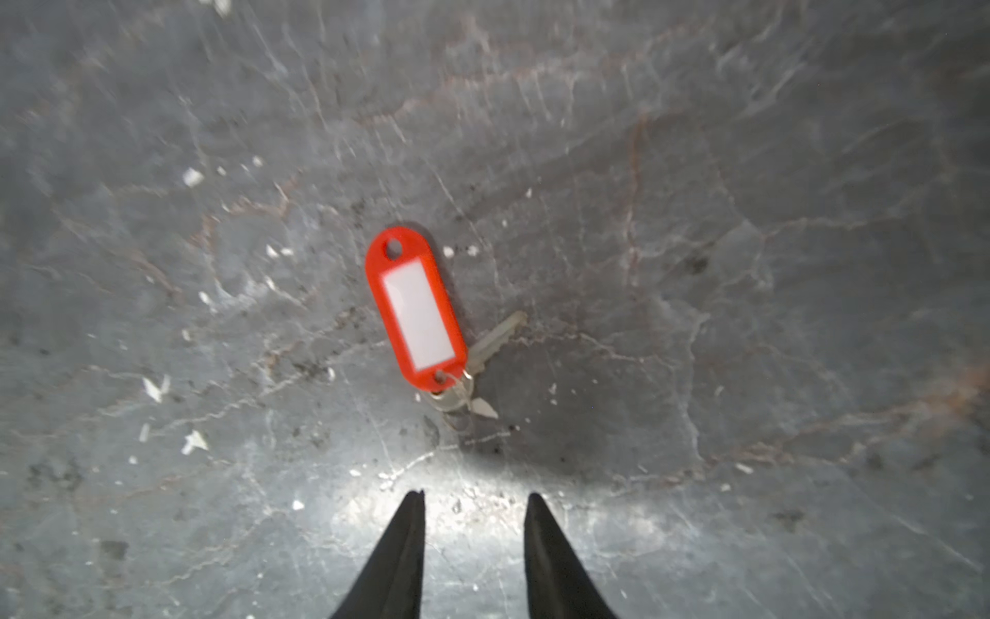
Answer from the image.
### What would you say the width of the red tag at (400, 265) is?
22 mm

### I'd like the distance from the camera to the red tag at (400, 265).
106 mm

